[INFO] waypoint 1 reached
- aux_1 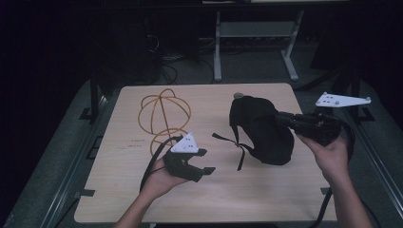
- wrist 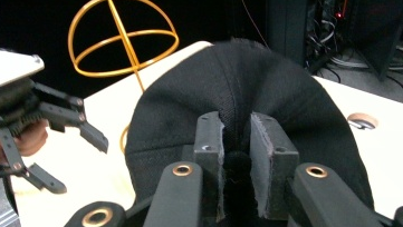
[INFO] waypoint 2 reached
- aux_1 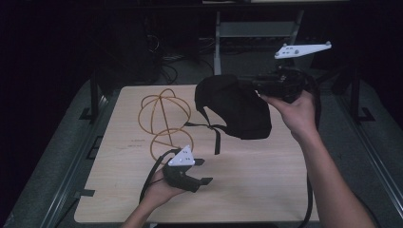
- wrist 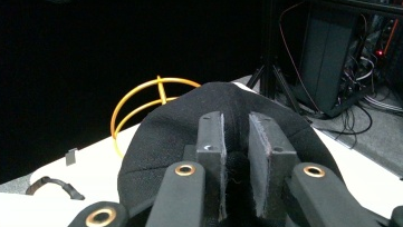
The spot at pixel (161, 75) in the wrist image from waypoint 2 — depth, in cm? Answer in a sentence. The range from the camera to the spot at pixel (161, 75) in the wrist image from waypoint 2 is 135.0 cm.
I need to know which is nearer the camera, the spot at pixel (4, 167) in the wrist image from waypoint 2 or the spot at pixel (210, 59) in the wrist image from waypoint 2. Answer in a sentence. Between the spot at pixel (4, 167) in the wrist image from waypoint 2 and the spot at pixel (210, 59) in the wrist image from waypoint 2, the one more in the foreground is the spot at pixel (4, 167) in the wrist image from waypoint 2.
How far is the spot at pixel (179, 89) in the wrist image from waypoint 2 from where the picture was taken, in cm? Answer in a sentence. The camera is separated from the spot at pixel (179, 89) in the wrist image from waypoint 2 by 144.7 cm.
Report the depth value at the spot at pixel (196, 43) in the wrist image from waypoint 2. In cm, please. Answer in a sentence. Measured from the camera, the spot at pixel (196, 43) in the wrist image from waypoint 2 is 136.2 cm away.
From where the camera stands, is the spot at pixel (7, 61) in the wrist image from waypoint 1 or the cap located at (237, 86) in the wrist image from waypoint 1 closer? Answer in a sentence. Weighing the spot at pixel (7, 61) in the wrist image from waypoint 1 against the cap located at (237, 86) in the wrist image from waypoint 1 for camera distance, the nearer is the cap located at (237, 86) in the wrist image from waypoint 1.
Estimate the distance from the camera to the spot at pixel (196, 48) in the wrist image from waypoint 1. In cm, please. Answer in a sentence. By my estimate, the spot at pixel (196, 48) in the wrist image from waypoint 1 is 77.5 cm from the camera.
